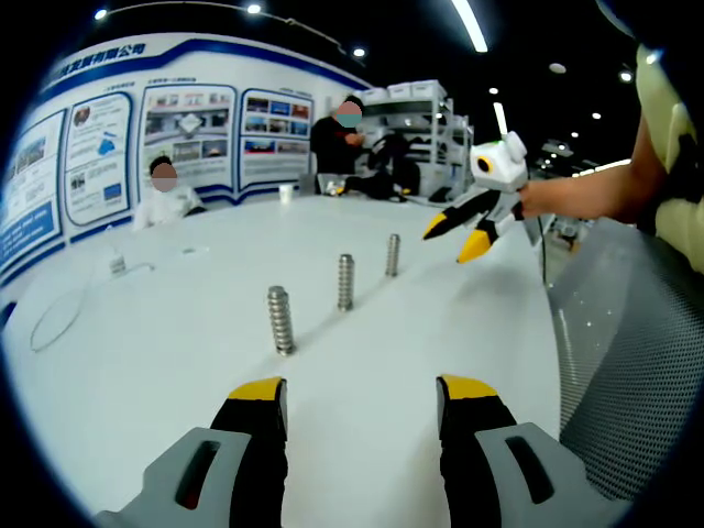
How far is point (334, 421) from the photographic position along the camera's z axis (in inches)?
4.79

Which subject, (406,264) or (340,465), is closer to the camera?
(340,465)

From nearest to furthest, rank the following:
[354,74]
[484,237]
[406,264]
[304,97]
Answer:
[484,237]
[406,264]
[304,97]
[354,74]

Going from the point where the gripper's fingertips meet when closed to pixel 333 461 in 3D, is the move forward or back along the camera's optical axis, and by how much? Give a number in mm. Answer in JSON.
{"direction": "back", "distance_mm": 20}

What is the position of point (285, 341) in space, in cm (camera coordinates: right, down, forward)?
(-5.6, 5.6, 16.9)

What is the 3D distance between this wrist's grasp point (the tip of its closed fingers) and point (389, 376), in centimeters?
5.2

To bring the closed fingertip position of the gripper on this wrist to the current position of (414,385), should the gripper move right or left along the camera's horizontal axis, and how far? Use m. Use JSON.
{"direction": "right", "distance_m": 0.038}

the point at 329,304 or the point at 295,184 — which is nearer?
the point at 329,304

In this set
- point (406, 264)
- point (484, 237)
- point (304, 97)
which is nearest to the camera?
point (484, 237)

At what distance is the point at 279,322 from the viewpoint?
0.161 m

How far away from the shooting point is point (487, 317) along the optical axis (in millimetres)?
230

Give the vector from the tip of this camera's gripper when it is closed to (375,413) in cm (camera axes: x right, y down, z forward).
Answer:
(0.8, 3.3, 1.3)

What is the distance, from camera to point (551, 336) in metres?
0.188

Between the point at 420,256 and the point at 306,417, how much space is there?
335mm

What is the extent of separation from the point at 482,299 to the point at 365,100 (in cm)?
286.4

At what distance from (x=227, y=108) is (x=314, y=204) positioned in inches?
68.06

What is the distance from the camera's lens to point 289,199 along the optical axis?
1.069 m

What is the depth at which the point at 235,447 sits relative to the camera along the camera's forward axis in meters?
0.049

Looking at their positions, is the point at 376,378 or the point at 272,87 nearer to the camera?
the point at 376,378

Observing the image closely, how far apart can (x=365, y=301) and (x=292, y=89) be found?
2824 mm

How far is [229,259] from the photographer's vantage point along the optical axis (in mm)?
361

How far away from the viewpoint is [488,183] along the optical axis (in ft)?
0.917

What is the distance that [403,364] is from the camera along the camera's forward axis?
17.1cm

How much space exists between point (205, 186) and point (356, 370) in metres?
2.262

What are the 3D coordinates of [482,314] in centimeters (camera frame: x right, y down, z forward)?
(14.3, 5.0, 23.6)

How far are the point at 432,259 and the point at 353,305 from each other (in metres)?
0.207

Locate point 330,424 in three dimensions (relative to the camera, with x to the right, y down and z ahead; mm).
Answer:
(-16, 95, 120)
